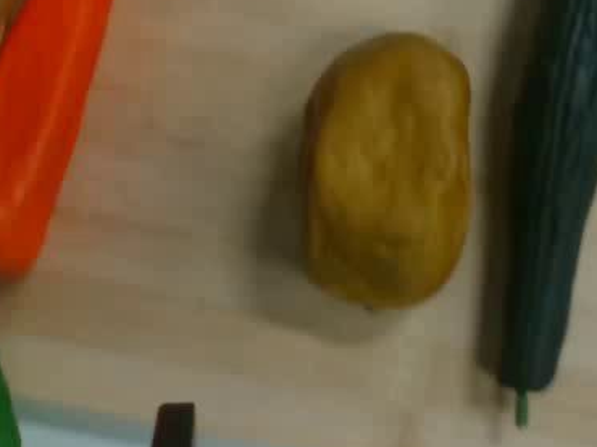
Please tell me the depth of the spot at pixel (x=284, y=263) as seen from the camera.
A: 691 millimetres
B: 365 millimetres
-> B: 365 millimetres
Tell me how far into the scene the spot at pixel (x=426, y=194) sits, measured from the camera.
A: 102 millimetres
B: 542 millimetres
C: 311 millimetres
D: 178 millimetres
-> C: 311 millimetres
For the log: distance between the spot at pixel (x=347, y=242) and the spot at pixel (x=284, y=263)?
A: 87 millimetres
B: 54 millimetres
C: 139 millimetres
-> B: 54 millimetres
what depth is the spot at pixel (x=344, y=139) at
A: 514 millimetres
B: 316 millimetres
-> B: 316 millimetres
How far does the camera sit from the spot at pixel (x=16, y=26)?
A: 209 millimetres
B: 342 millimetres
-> B: 342 millimetres
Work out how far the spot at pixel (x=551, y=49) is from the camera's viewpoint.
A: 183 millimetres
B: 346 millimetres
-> B: 346 millimetres
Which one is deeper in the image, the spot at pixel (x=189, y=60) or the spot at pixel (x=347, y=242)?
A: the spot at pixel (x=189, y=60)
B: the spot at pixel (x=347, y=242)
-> A: the spot at pixel (x=189, y=60)
